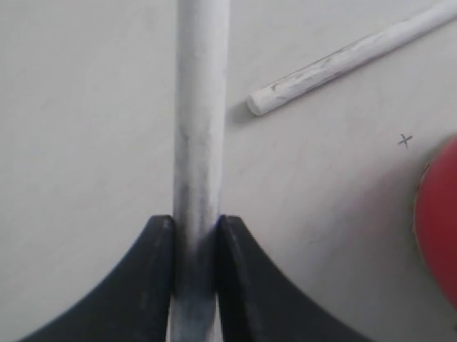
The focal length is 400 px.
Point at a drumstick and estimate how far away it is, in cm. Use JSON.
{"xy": [376, 45], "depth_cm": 24.8}
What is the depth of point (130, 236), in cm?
24.9
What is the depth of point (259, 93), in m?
0.24
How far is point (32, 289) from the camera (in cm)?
24.9
